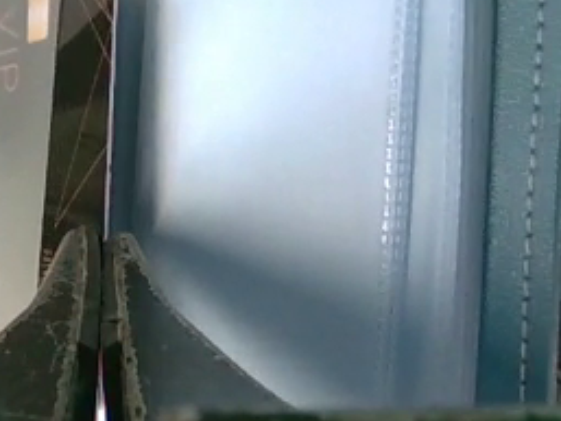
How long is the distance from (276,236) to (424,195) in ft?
0.085

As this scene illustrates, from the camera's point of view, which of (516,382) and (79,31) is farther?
(79,31)

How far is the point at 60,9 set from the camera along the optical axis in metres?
0.159

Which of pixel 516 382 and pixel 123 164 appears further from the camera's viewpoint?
pixel 123 164

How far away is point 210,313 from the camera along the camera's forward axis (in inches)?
6.02

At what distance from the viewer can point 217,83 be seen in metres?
0.150

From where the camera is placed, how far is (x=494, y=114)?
0.133 metres

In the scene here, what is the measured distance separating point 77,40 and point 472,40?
7.2cm

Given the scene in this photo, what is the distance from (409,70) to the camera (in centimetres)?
13.2

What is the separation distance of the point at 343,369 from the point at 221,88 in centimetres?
5.1

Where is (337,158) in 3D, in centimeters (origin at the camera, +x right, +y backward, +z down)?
(0.9, -13.8, -0.8)

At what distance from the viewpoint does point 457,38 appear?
128 millimetres

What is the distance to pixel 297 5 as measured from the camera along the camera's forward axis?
140 millimetres

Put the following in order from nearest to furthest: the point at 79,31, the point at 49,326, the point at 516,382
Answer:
1. the point at 49,326
2. the point at 516,382
3. the point at 79,31

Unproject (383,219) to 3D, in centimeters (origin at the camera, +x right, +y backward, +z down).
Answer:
(1.5, -13.5, 0.1)

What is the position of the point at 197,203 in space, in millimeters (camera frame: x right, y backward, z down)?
(-15, -154, -1)

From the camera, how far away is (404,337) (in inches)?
5.26

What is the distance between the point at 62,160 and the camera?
0.529 feet

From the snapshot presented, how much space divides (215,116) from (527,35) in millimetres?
51

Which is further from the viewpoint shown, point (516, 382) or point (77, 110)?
point (77, 110)

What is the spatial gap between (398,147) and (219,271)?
1.53 inches

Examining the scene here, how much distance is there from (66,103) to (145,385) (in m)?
0.089

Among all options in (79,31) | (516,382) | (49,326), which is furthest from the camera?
(79,31)
